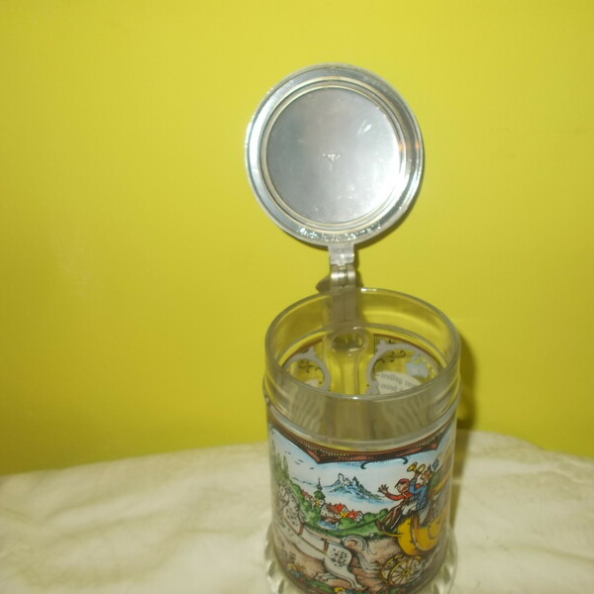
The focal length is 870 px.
**Give me the depth of the glass mug rim @ (375, 398). Use a full sentence.**
The glass mug rim @ (375, 398) appears at a camera distance of 349 mm.

**Where along the depth axis is the spot at pixel (567, 229), counting from the camera? Use a full sentence.**
By my estimate, the spot at pixel (567, 229) is 434 mm from the camera.

**Give me the depth of the pewter hinged lid @ (335, 155). Use a full sentence.**
The distance from the camera to the pewter hinged lid @ (335, 155) is 403 mm.

**Need depth of the spot at pixel (547, 179) from the camera. Use a full sentence.**
By my estimate, the spot at pixel (547, 179) is 421 mm from the camera.

**Depth reading at the spot at pixel (49, 61)? Use a full sentence.**
The distance from the camera to the spot at pixel (49, 61) is 392 mm.

**Checking: how far is the spot at pixel (148, 286) from my camera right now? Use a full sentence.**
The spot at pixel (148, 286) appears at a camera distance of 445 mm.

